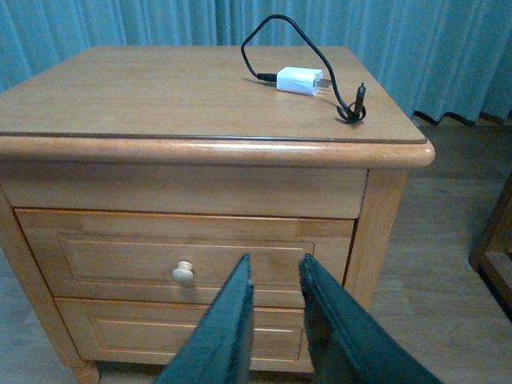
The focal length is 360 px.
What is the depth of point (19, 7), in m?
1.230
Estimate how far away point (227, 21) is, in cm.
132.2
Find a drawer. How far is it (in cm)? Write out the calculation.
Location: (93, 254)
Endpoints: (33, 253), (345, 265)
Size in the image = √((345 - 33)² + (265 - 253)²) = 312 px
Physical size ≈ 37.1 cm
Depth = focal length · physical size / size in the image = 360 · 37.1 / 312 = 42.8 cm
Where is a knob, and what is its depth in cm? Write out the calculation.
Location: (182, 274)
Endpoints: (183, 261), (183, 285)
Size in the image = 285 - 261 = 24 px
Physical size ≈ 2.6 cm
Depth = focal length · physical size / size in the image = 360 · 2.6 / 24 = 39.0 cm
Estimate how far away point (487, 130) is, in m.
1.513
